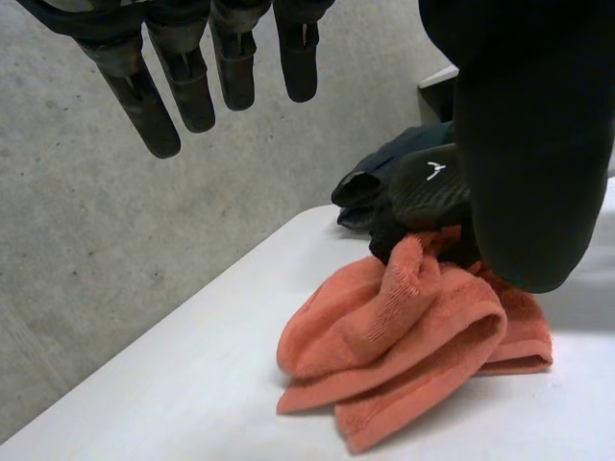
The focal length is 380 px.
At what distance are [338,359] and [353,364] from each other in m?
0.012

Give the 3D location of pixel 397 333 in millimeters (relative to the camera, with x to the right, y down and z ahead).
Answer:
(65, 73, 275)

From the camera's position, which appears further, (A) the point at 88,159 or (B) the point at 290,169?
(B) the point at 290,169

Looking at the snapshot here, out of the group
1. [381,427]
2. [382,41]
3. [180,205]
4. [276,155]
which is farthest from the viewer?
[382,41]

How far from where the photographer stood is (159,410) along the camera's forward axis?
43.3 centimetres

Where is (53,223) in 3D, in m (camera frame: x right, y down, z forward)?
(-0.395, -0.016, 0.580)

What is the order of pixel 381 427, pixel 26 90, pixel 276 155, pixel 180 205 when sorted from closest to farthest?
1. pixel 381 427
2. pixel 26 90
3. pixel 180 205
4. pixel 276 155

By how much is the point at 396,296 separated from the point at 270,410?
0.619 ft

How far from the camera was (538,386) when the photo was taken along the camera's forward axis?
0.922 ft

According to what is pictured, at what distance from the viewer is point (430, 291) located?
0.265 metres

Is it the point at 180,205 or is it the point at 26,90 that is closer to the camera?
the point at 26,90

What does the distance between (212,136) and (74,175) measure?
0.295 meters

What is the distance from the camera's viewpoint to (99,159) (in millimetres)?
638

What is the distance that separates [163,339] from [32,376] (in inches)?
7.23

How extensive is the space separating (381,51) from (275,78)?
0.633 meters

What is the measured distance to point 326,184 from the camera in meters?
1.103

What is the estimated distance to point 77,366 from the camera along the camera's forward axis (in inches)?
23.15

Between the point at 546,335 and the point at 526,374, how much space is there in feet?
0.114

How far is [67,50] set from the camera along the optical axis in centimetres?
61.4

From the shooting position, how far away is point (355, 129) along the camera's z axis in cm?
124.1

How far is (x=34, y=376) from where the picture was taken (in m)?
0.546

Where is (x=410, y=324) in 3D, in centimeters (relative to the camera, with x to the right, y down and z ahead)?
(7.4, 6.5, 27.2)

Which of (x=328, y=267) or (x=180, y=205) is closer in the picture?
(x=328, y=267)
